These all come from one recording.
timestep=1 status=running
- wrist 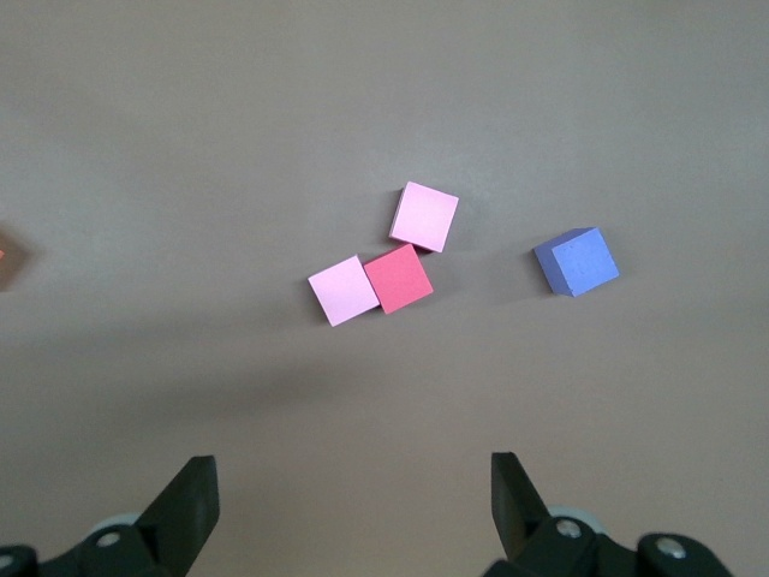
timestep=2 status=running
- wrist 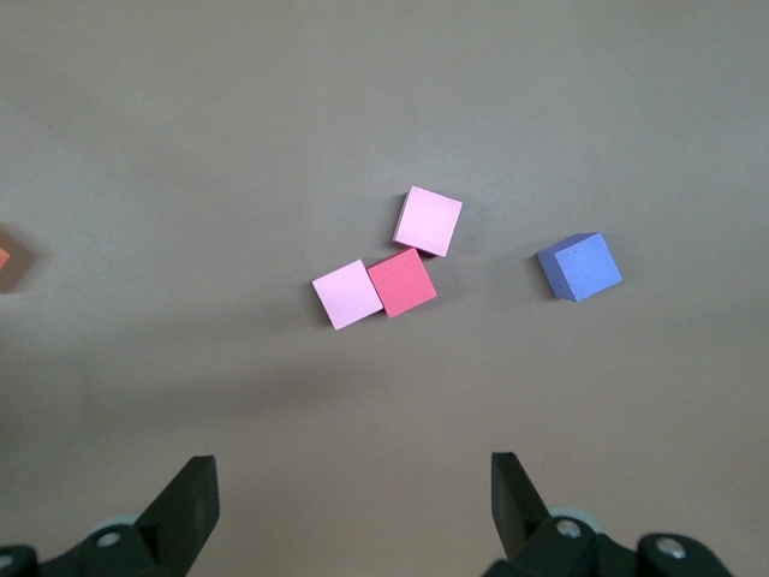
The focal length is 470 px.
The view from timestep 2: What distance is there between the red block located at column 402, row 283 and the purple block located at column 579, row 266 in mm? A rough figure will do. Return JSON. {"result_mm": 199}
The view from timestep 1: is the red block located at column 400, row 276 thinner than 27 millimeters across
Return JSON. {"result": false}
